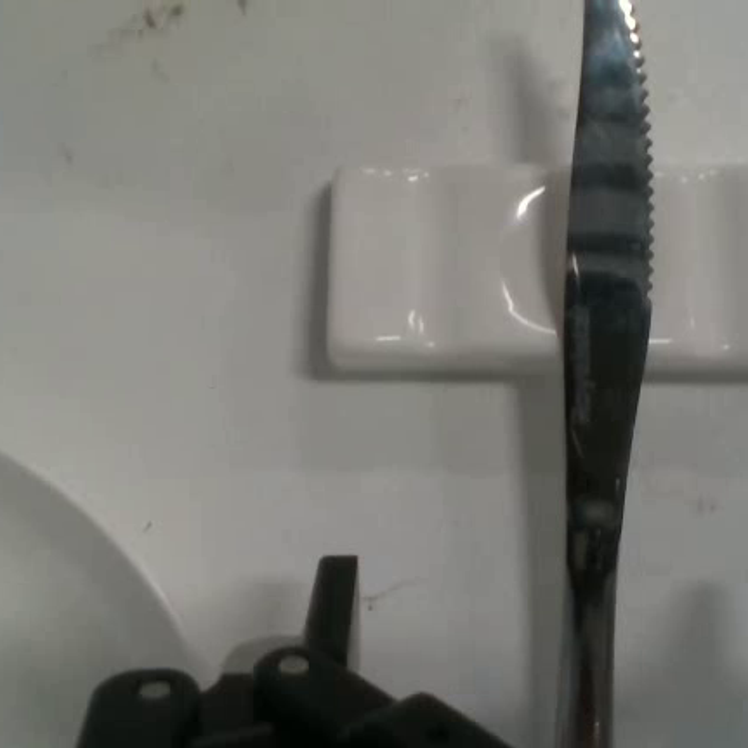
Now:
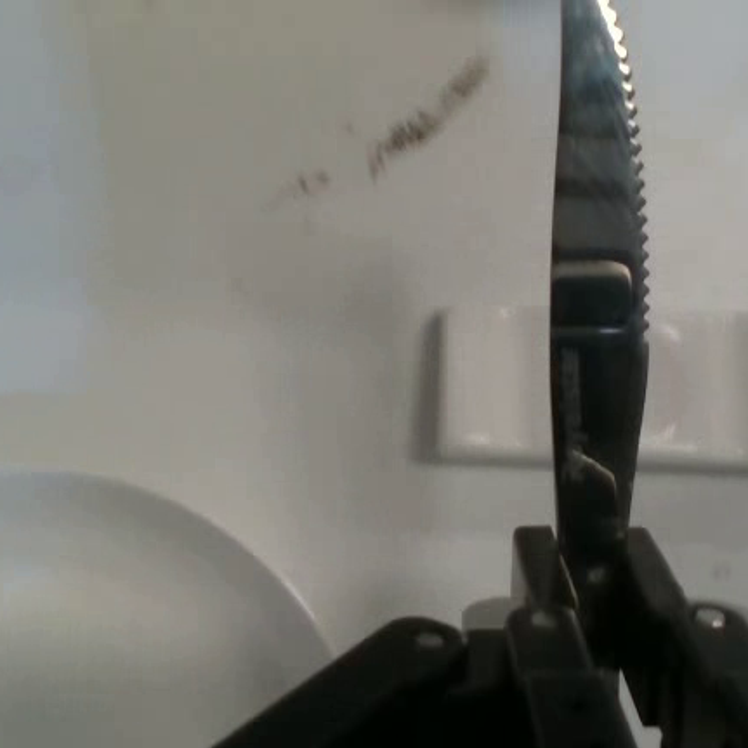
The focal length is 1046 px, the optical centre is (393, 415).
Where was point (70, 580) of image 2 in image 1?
out of view
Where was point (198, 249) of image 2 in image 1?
[11, 106]
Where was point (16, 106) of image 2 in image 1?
out of view
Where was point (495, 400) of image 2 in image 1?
[404, 289]
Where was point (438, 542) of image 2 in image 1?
[339, 481]
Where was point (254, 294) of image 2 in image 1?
[87, 164]
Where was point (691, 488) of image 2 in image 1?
[665, 400]
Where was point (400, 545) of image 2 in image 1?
[290, 487]
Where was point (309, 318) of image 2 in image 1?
[162, 194]
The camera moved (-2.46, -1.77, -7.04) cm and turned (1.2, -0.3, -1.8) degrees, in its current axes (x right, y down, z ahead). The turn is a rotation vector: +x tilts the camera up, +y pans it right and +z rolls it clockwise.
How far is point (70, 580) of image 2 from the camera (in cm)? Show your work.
In image 1: out of view, so can't triangulate
Depth ≈ 29.7 cm
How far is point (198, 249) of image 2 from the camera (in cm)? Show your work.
In image 1: (11, 106)
Lens distortion: small
Without the rotation = (11, 106) rotated by (-1.2, 0.3, 1.8) degrees = (29, 119)
Parallax in x = 29 - 198 = -169 px
Pixels from centre = 29 - 393 = -364 px
Depth = (focal length * move right - pixels from centre * move ahead) / parallax = (1046 * (-2.46) - (-364) * (-7.04)) / (-169) = (-2573.16 - 2562.56) / (-169) = -5135.72 / (-169) = 30.4 cm
